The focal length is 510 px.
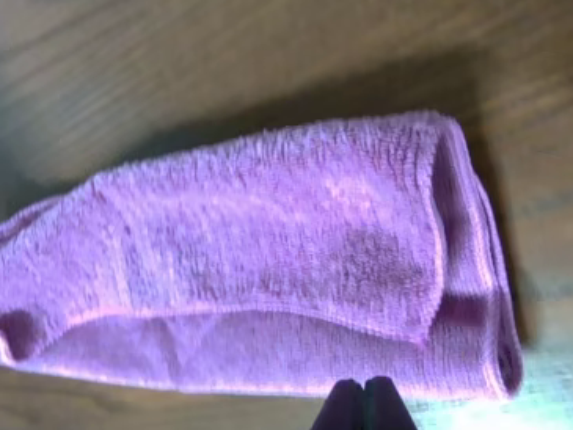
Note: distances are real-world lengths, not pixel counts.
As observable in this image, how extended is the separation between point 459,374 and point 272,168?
0.093 metres

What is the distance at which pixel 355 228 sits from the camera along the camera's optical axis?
7.17 inches

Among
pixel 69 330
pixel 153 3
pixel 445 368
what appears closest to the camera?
pixel 445 368

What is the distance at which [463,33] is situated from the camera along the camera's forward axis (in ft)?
0.555

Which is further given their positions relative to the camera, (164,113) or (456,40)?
(164,113)

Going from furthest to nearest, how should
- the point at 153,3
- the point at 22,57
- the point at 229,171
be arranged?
the point at 22,57, the point at 153,3, the point at 229,171

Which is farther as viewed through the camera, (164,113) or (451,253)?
(164,113)

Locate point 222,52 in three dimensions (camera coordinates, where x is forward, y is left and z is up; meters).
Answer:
(0.231, 0.027, 0.071)

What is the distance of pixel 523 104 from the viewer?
0.524 ft

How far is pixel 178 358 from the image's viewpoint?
0.816 ft

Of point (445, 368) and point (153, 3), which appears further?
point (153, 3)

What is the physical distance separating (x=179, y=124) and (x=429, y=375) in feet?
0.532

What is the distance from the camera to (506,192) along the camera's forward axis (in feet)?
0.542

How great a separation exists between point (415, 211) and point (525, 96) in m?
0.054

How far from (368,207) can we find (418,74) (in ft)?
0.172

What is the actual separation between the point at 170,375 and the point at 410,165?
0.546 ft

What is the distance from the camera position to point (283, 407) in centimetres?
23.1

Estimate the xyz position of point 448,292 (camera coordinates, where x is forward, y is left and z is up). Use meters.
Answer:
(0.167, -0.055, -0.026)

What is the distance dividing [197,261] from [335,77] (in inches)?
3.95

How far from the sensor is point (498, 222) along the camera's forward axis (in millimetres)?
168

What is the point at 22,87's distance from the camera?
319 mm

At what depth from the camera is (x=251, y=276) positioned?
22.0 centimetres

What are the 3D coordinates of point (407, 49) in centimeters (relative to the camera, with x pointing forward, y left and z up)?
(18.1, -4.4, 6.0)
